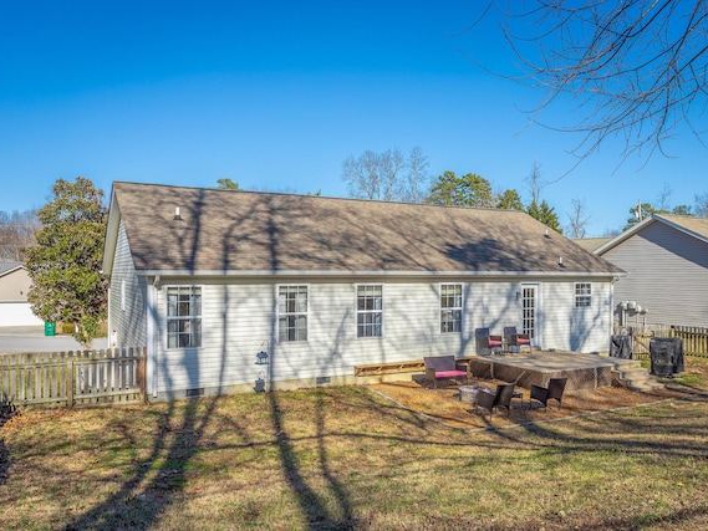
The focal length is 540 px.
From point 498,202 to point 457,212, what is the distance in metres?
29.7

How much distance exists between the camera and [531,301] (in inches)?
716

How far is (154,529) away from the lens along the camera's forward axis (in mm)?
6069

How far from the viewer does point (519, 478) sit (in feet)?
24.7

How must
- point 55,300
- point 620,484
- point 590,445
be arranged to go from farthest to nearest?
point 55,300 → point 590,445 → point 620,484

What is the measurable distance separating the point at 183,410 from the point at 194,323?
7.19 feet

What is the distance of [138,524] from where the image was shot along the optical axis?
622 centimetres

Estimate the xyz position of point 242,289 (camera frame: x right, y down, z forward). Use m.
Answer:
(-2.85, 0.60, 13.90)

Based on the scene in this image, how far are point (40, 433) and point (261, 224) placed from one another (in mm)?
8183

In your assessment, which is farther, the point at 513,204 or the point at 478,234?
the point at 513,204

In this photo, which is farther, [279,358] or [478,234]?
[478,234]

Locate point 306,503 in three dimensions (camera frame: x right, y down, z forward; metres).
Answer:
(-0.59, 2.99, 6.85)

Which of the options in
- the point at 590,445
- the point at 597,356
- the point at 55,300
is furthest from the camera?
the point at 55,300

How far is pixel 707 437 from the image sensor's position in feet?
31.0

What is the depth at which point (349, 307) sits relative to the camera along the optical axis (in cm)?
1517

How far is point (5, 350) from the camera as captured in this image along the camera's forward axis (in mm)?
28667

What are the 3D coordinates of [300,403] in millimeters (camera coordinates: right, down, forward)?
(-1265, 3272, 12903)

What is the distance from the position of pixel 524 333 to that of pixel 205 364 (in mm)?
10353

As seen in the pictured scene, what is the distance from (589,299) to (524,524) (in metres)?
15.0

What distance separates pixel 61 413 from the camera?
38.5 feet

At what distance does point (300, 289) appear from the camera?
14656 millimetres

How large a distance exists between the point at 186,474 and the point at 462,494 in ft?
13.4
